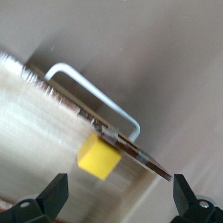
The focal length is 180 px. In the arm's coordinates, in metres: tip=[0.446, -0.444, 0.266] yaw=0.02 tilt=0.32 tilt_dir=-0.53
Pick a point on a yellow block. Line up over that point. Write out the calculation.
Yellow block: pixel (98, 157)
Where the gripper would land: (104, 139)
Offset right in the picture ~ -0.010 m
Offset up in the picture ~ -0.033 m
Picture right, in the arm's axes = (cos(yaw), sin(yaw)) = (cos(0.02), sin(0.02)) = (1.000, 0.020)
Picture up, in the arm's axes = (-sin(yaw), cos(yaw)) = (-0.020, 1.000)
Move = offset right * picture right + offset up * picture up = -0.010 * (1.000, 0.020) + (-0.033) * (-0.020, 1.000) = (-0.009, -0.033) m
Goal = tip + move = (0.446, -0.444) + (-0.009, -0.033) = (0.437, -0.477) m
Length of the move = sqrt((-0.009)**2 + (-0.033)**2) = 0.034 m
Lined up before moving (within 0.02 m)? 0.034 >= 0.02, so no
